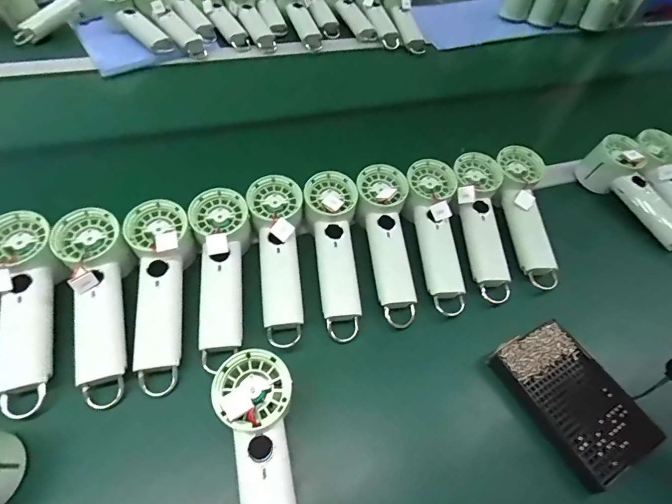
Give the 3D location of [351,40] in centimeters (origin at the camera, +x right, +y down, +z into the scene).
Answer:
(3.3, -43.6, 79.0)

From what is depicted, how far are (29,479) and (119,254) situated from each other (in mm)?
206

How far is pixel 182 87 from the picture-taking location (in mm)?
770

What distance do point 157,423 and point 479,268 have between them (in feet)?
1.26

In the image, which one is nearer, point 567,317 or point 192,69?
point 567,317

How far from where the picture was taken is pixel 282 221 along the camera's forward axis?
16.73 inches

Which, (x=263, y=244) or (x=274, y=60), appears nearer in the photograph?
(x=263, y=244)

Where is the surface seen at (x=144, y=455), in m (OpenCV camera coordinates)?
(-0.175, 0.187, 0.351)

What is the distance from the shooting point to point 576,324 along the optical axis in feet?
1.95

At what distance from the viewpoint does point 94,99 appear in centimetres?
75.9

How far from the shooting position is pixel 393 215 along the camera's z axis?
1.531ft

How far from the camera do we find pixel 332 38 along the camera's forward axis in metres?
0.79

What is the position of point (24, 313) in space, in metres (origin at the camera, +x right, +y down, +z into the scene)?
(-0.297, 0.058, 0.364)

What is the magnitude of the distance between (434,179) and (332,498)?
1.232ft

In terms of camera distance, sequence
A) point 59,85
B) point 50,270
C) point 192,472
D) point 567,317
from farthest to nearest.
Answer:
point 59,85 > point 567,317 > point 50,270 > point 192,472

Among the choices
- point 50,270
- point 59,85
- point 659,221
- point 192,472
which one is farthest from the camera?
point 59,85

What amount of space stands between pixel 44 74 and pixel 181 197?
1.106 feet

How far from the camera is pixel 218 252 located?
407mm

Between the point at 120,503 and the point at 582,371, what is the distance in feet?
1.48

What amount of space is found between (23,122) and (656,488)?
3.589 ft

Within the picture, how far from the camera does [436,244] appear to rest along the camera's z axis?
46.1cm

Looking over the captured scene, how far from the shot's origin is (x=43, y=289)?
383 millimetres

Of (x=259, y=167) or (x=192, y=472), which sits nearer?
(x=192, y=472)
